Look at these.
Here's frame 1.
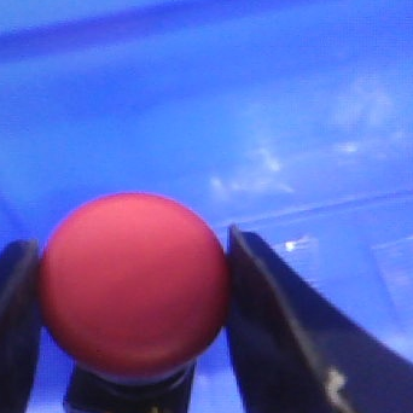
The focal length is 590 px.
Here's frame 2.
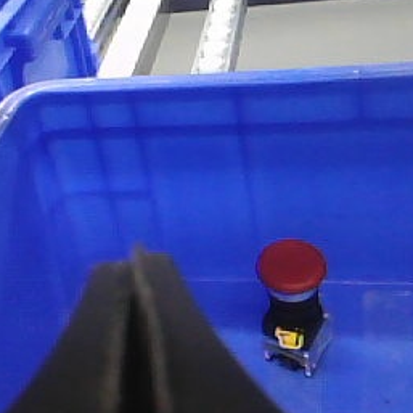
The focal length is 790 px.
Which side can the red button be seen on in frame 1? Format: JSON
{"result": "left"}

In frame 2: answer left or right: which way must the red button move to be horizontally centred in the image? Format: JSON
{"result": "left"}

